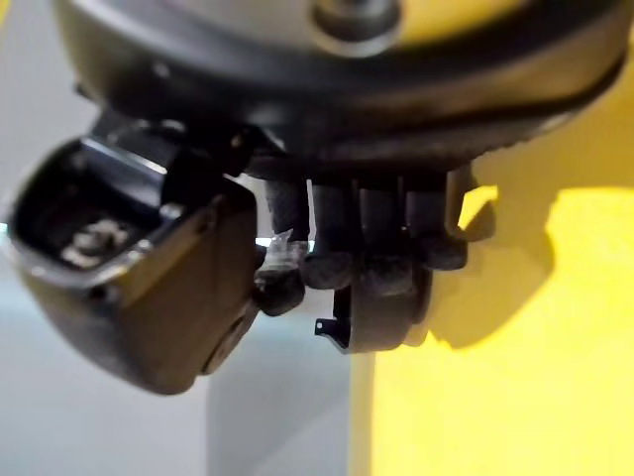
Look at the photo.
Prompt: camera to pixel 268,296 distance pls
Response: 9.4 cm

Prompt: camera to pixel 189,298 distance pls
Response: 6.2 cm

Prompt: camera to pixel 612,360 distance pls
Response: 7.1 cm

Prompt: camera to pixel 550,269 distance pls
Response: 8.5 cm

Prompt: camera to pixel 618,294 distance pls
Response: 7.2 cm

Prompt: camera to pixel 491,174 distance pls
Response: 10.5 cm

